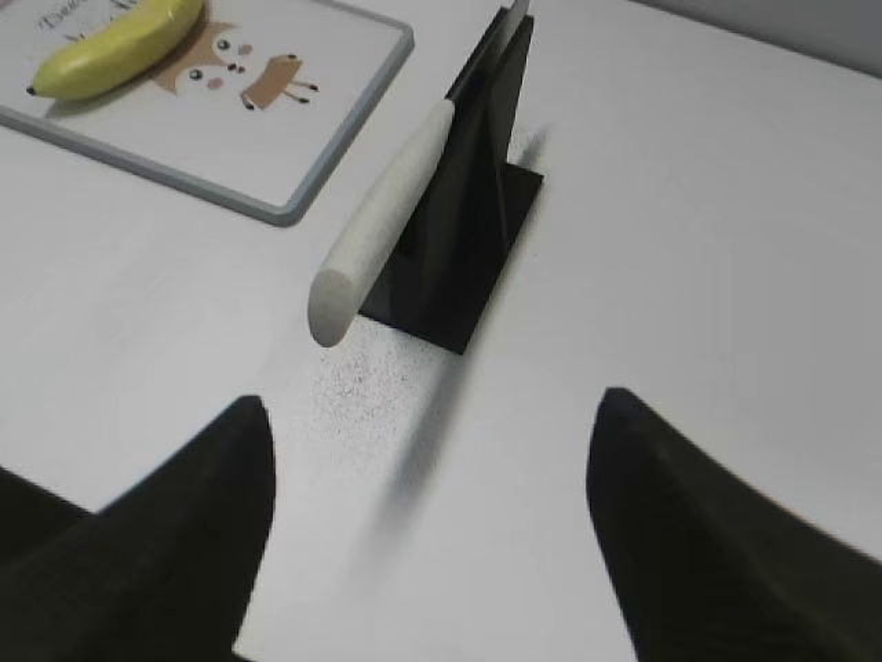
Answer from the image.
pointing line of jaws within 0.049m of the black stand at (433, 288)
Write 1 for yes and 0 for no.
0
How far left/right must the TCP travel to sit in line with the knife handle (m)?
Left 0.027m.
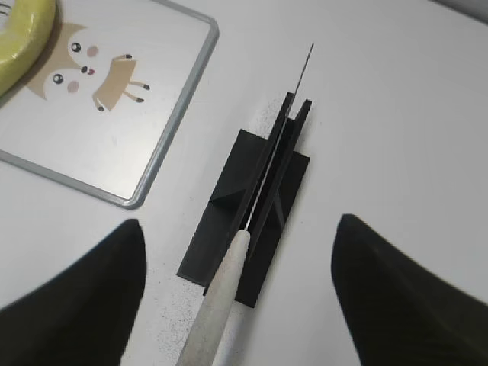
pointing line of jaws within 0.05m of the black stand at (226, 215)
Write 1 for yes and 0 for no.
0
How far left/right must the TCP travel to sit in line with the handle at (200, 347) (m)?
Left 0.022m.
